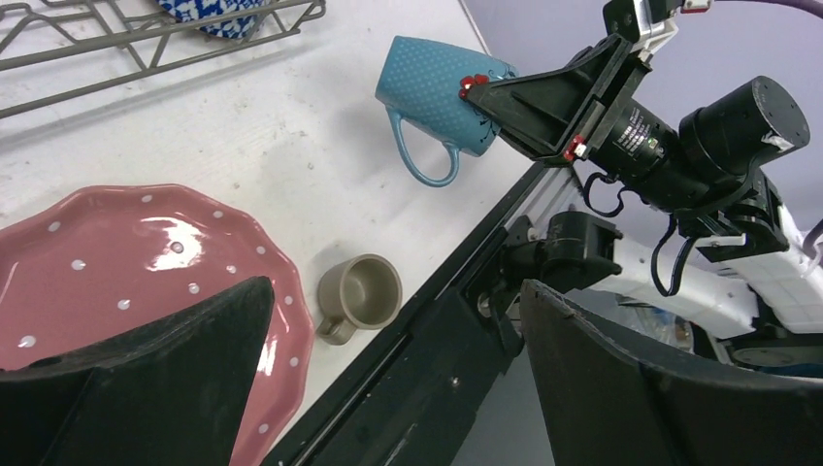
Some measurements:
- If this photo were flipped top to bottom, which half would the part of the pink plate at x=132, y=251 appear in, left or right?
(A) right
(B) left
- (B)
- If only the left half of the picture were blacked out, would the pink plate at x=132, y=251 be mostly blacked out too?
(A) no
(B) yes
- (B)
